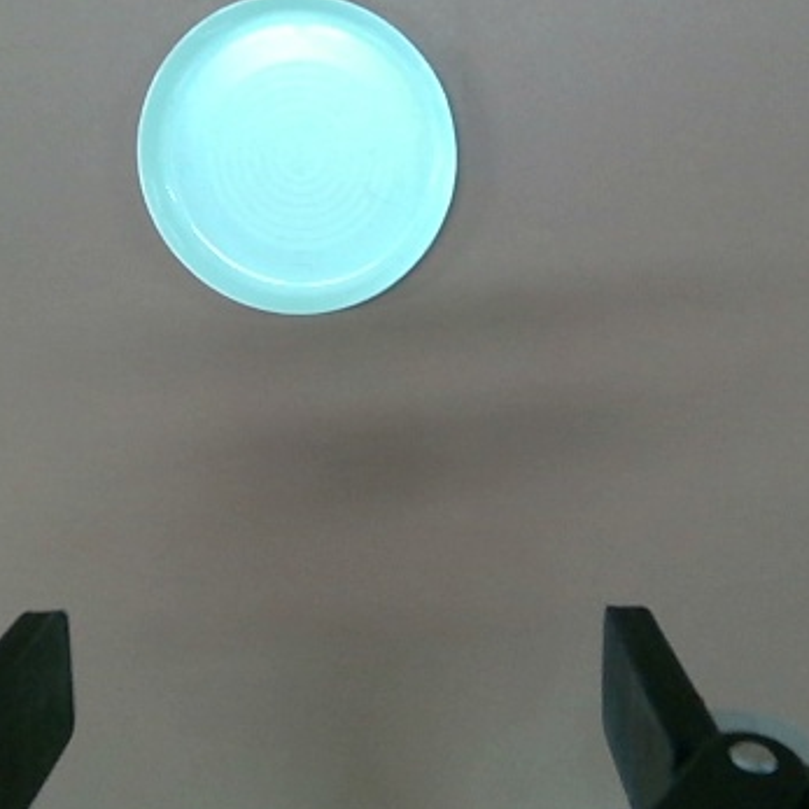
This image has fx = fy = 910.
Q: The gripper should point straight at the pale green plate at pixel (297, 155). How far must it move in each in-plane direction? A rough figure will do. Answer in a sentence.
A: Shift 0.05 m left and 0.11 m up.
